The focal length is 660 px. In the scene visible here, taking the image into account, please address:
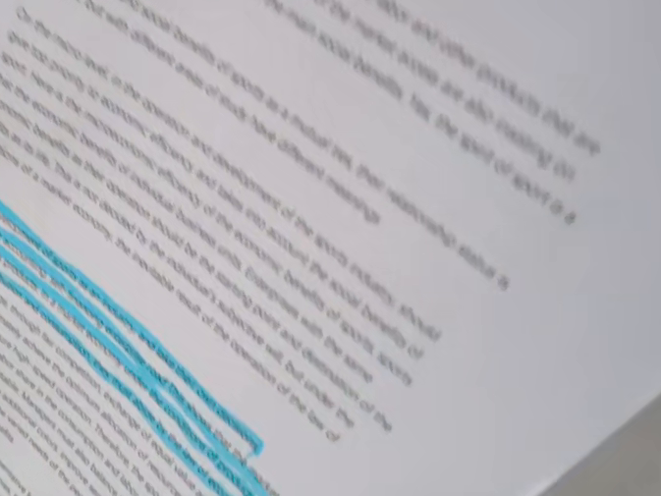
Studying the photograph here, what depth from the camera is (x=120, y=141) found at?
0.583 feet

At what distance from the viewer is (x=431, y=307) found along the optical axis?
16.5cm

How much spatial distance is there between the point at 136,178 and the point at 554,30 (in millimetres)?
101

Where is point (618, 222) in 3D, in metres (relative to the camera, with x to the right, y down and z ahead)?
(0.051, -0.004, 0.151)

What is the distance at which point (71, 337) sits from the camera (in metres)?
0.20

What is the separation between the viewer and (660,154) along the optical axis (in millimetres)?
147

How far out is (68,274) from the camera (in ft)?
0.63

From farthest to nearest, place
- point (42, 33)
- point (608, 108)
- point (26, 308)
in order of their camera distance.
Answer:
1. point (26, 308)
2. point (42, 33)
3. point (608, 108)

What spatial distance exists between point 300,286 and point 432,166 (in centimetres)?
4.1

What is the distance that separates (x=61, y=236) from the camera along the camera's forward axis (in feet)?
0.62

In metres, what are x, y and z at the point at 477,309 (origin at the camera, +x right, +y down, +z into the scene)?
(0.029, 0.013, 0.162)

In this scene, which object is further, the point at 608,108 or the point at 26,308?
the point at 26,308

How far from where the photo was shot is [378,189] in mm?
165

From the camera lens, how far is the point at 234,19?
0.16 m

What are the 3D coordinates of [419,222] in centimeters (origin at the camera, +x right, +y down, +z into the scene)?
(1.8, -0.5, 16.3)

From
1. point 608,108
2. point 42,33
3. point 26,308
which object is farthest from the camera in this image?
point 26,308

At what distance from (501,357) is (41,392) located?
5.48 inches

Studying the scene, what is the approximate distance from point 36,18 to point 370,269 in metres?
0.11

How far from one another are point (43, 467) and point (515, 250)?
159 mm

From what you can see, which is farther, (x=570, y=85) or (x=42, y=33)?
(x=42, y=33)

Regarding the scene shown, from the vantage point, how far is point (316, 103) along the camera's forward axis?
0.541 ft

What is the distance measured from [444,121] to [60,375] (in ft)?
0.44

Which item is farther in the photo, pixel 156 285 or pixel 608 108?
pixel 156 285
